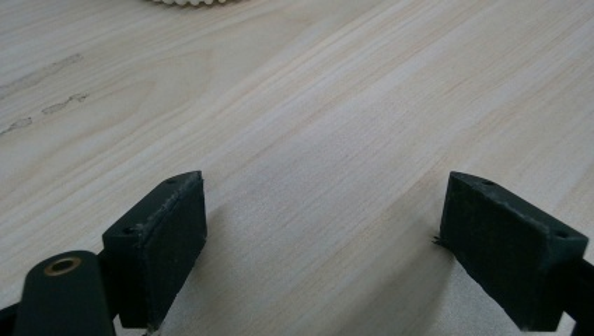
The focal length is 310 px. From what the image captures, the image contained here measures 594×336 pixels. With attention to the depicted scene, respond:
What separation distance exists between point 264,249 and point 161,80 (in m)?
0.091

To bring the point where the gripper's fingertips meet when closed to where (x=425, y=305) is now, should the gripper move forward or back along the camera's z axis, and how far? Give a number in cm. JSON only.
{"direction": "back", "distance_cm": 2.0}

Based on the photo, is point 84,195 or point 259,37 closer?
point 84,195

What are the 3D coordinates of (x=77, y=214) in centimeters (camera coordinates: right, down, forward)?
(-7.8, 1.7, 10.7)

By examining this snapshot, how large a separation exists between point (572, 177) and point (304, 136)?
0.339 feet

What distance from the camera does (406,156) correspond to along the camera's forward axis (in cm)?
11.9

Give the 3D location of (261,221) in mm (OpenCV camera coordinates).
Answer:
(-13, 19, 106)

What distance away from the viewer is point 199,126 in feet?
0.410

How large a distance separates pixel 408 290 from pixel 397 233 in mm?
19

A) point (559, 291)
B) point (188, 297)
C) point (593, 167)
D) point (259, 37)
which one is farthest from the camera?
point (259, 37)

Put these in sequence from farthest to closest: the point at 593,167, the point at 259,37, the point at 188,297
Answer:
the point at 259,37 > the point at 593,167 > the point at 188,297

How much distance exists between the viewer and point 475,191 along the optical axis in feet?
0.253

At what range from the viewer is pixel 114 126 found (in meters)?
0.125

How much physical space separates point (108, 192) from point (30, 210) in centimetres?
2.7

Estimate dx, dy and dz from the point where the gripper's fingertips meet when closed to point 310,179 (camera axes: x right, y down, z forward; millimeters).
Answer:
(-5, -3, 0)

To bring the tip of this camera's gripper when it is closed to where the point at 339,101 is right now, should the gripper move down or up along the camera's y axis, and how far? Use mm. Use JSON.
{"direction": "up", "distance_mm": 36}

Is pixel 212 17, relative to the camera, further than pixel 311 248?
Yes

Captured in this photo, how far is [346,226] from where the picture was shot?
10.6 centimetres

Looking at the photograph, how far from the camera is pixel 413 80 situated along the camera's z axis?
138 mm

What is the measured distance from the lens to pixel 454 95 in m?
0.134

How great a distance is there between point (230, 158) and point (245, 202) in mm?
19

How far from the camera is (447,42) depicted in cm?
15.0

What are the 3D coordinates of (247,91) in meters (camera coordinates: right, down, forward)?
(-0.022, -0.034, 0.134)

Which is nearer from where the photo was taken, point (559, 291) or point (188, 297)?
point (559, 291)

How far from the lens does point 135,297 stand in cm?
6.3

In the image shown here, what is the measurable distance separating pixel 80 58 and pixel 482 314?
195 millimetres

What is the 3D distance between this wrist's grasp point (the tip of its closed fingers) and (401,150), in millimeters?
35
